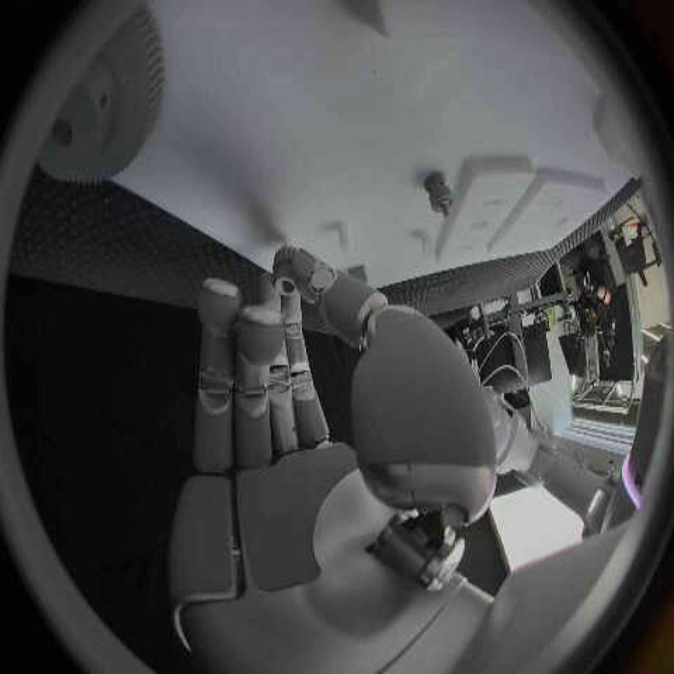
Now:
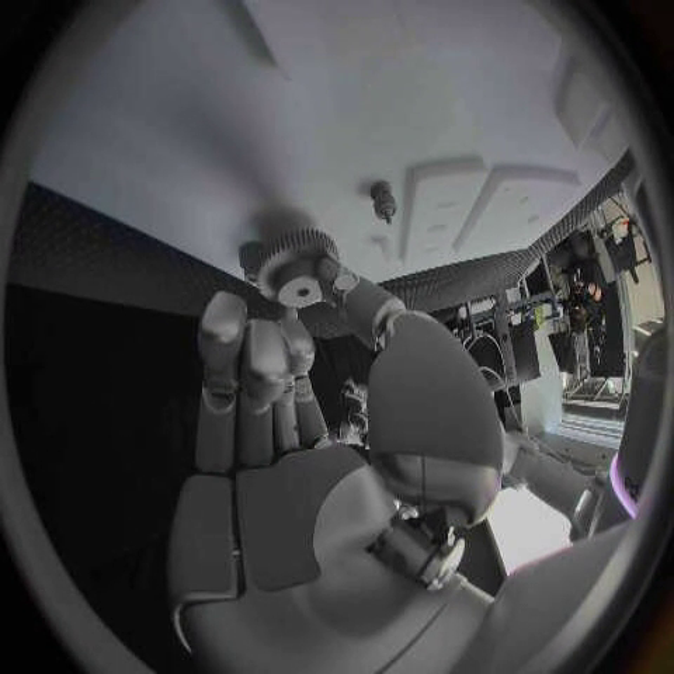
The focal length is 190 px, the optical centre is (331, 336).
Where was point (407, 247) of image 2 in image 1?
[445, 244]
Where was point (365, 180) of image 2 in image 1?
[421, 171]
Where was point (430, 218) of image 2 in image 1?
[474, 215]
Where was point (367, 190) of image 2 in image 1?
[422, 181]
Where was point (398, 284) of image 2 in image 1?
[423, 282]
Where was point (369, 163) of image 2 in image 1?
[430, 151]
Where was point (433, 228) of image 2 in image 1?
[474, 225]
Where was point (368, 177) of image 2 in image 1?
[425, 168]
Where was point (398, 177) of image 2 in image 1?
[453, 171]
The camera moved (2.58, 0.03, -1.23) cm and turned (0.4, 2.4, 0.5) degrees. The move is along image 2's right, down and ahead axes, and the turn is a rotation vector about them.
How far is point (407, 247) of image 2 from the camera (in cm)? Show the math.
In image 1: (445, 244)
Lens distortion: too large to triangulate
Depth by eye: about 16.7 cm
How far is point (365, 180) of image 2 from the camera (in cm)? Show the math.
In image 1: (421, 171)
Lens distortion: too large to triangulate
Depth by eye: about 9.7 cm
